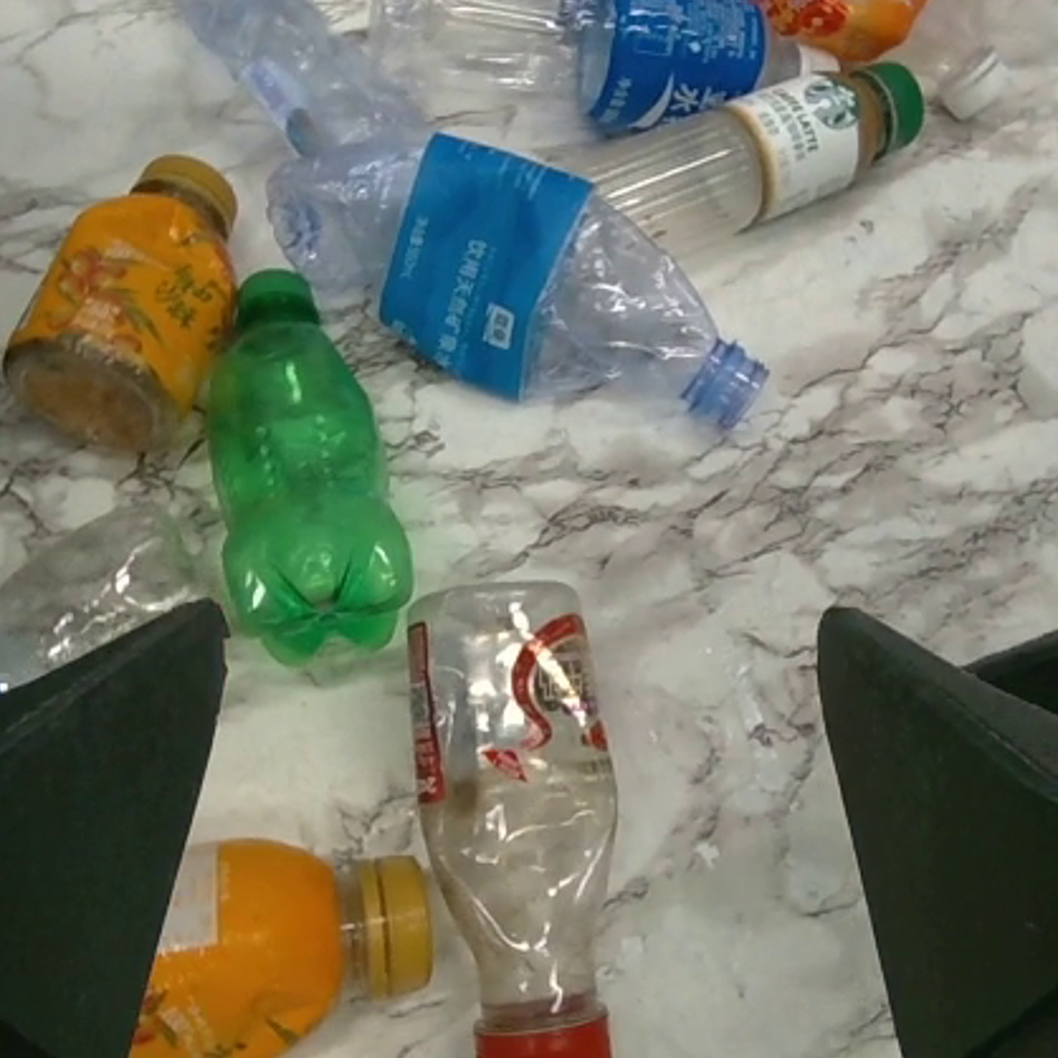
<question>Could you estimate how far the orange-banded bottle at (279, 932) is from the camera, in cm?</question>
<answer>About 27.0 centimeters</answer>
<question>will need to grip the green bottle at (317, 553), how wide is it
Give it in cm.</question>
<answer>About 5.5 centimeters</answer>
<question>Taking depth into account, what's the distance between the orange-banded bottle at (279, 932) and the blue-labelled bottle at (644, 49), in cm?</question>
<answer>About 35.8 centimeters</answer>
